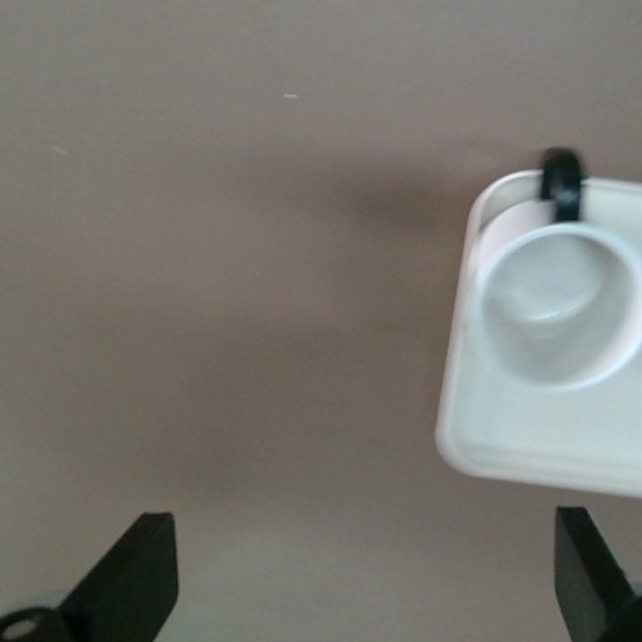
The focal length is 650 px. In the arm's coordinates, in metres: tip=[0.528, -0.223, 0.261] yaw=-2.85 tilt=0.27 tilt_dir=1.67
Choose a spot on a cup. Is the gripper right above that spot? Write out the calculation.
Cup: pixel (564, 291)
Where the gripper would land: (414, 233)
Error right in the image ≈ 0.098 m
Error up in the image ≈ -0.039 m
Image right, in the arm's axes = (cos(yaw), sin(yaw)) = (cos(-2.85), sin(-2.85)) = (-0.958, -0.287)
Image up, in the arm's axes = (-sin(yaw), cos(yaw)) = (0.287, -0.958)
Move = error right * image right + error up * image up = 0.098 * (-0.958, -0.287) + (-0.039) * (0.287, -0.958) = (-0.105, 0.009) m
Goal = tip + move = (0.528, -0.223) + (-0.105, 0.009) = (0.423, -0.214) m
Distance to move = sqrt((-0.105)^2 + 0.009^2) = 0.105 m
Lined up (within 0.02 m)? 0.105 >= 0.02, so no
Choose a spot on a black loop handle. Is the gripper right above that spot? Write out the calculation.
Black loop handle: pixel (561, 165)
Where the gripper would land: (414, 233)
Error right in the image ≈ 0.080 m
Error up in the image ≈ 0.054 m
Image right, in the arm's axes = (cos(yaw), sin(yaw)) = (cos(-2.85), sin(-2.85)) = (-0.958, -0.287)
Image up, in the arm's axes = (-sin(yaw), cos(yaw)) = (0.287, -0.958)
Move = error right * image right + error up * image up = 0.080 * (-0.958, -0.287) + 0.054 * (0.287, -0.958) = (-0.061, -0.075) m
Goal = tip + move = (0.528, -0.223) + (-0.061, -0.075) = (0.467, -0.298) m
Distance to move = sqrt((-0.061)^2 + (-0.075)^2) = 0.097 m
Lined up (within 0.02 m)? 0.097 >= 0.02, so no
